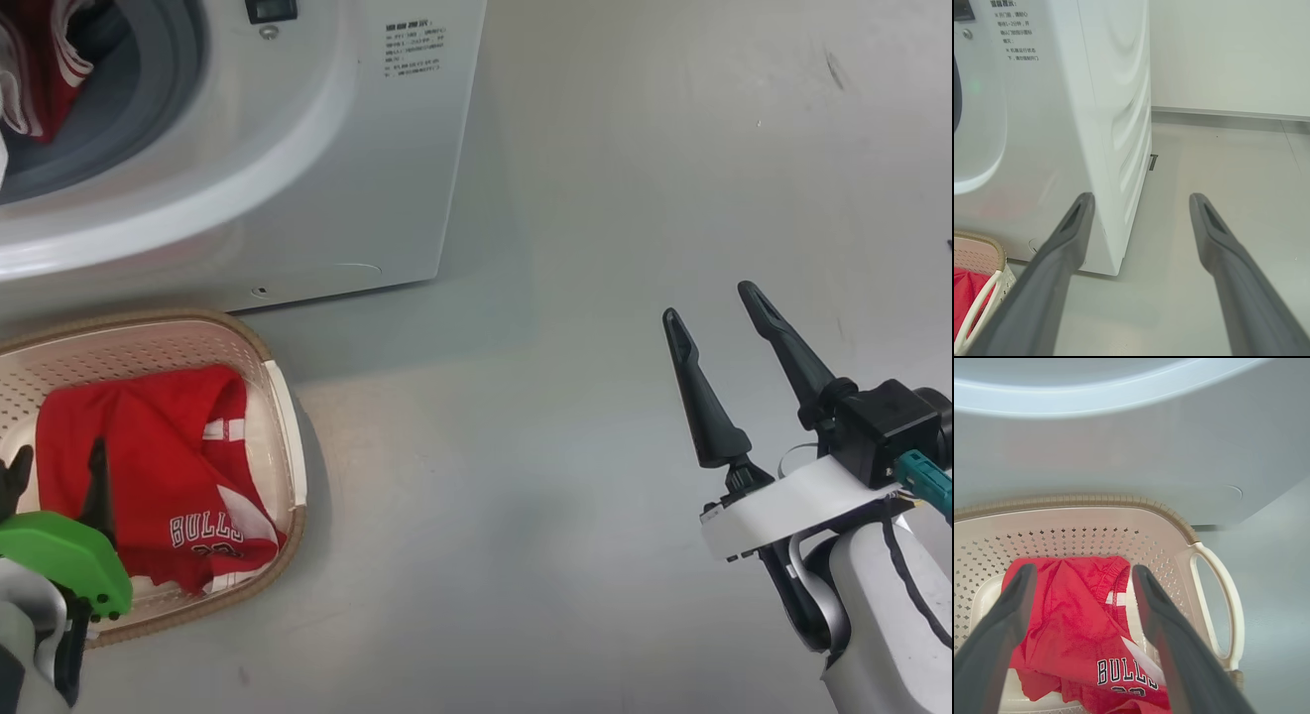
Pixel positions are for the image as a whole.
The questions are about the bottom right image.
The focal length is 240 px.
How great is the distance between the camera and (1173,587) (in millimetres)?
235

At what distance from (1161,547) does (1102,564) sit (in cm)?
6.9

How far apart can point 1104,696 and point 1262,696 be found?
26.2cm

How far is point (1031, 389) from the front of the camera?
0.506ft

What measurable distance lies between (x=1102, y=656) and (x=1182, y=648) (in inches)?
6.90

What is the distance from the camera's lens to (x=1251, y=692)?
34.5 centimetres

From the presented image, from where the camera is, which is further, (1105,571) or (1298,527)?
(1298,527)

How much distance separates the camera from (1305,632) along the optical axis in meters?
0.409

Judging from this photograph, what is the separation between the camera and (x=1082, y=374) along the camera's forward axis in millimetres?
157

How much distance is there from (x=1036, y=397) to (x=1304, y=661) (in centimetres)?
48.6

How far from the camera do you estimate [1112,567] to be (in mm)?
268

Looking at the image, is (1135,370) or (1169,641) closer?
(1169,641)

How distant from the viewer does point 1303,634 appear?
40.7 centimetres

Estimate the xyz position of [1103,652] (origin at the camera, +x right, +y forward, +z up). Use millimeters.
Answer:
(-26, 218, -109)

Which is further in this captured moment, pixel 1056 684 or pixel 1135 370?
pixel 1056 684

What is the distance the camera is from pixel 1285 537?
48.0 cm

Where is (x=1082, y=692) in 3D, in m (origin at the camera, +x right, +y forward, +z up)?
(-0.043, 0.205, -0.142)
